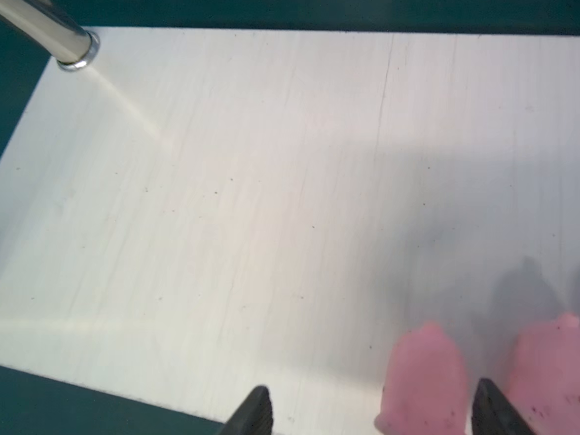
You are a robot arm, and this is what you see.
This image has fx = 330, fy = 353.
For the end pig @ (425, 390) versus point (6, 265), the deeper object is point (6, 265).
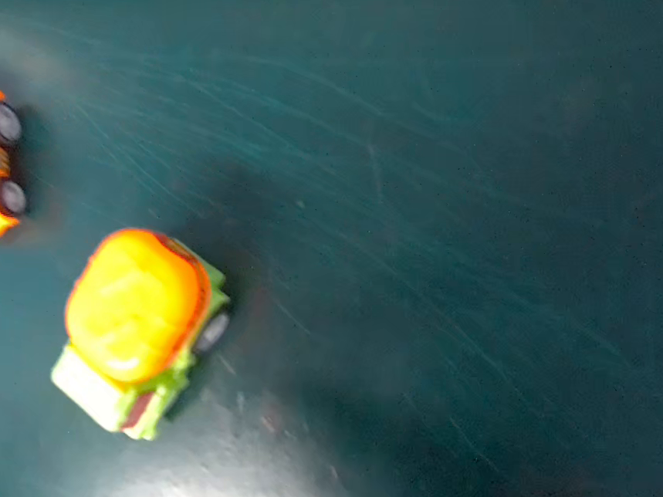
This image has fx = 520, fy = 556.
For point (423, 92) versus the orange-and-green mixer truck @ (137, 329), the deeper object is point (423, 92).
